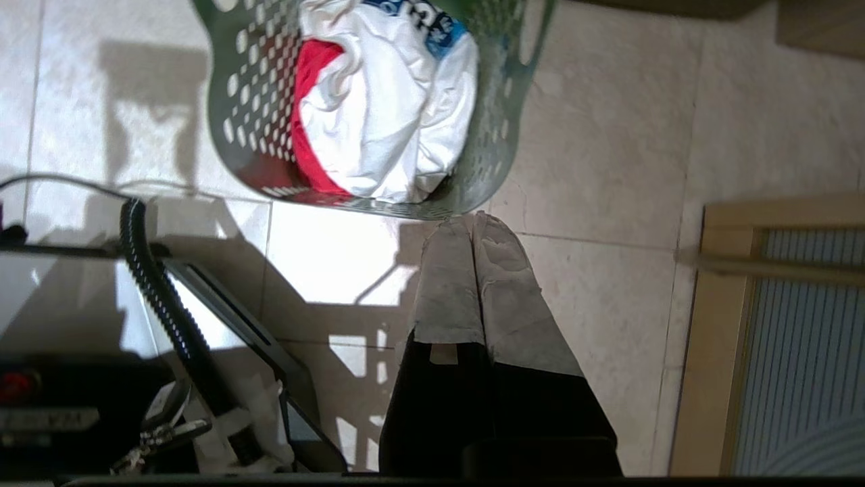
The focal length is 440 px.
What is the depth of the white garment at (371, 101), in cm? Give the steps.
Actual size ≈ 22.1 cm
Endpoints: (301, 101), (474, 101)
Size in the image = 474 - 301 = 173 px
Distance from the camera = focal length * actual size / size in the image = 440 * 22.1 / 173 = 56.2 cm
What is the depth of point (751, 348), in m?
0.637
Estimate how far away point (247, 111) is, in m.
0.438
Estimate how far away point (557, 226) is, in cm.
74.1
